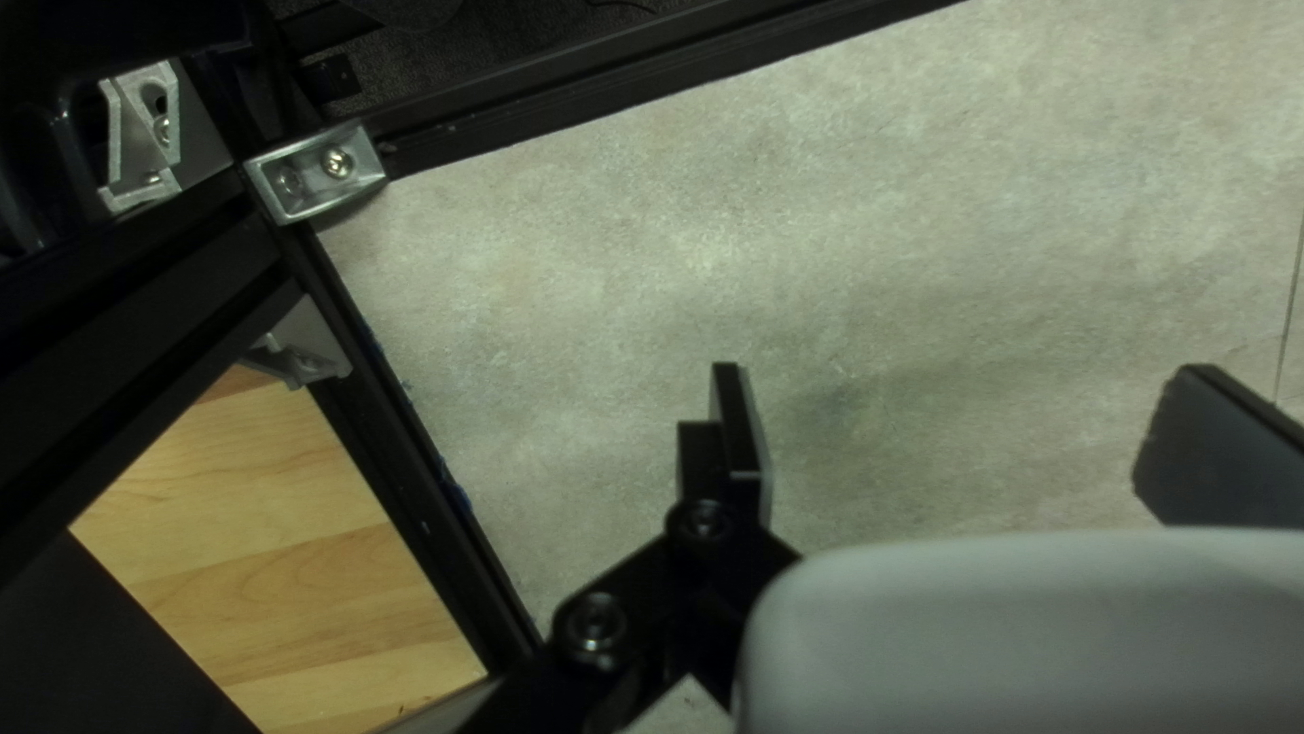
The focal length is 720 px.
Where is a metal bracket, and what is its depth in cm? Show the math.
Pixel: (319, 172)
Opposite edges: (260, 195), (375, 151)
Span in the image = sqrt((375 - 260)**2 + (195 - 151)**2) = 123 px
Real span ~ 3.4 cm
Distance = focal length * real span / span in the image = 720 * 3.4 / 123 = 19.9 cm
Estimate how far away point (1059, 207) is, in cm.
23.0
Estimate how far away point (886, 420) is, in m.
0.270
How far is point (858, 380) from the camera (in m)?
0.261
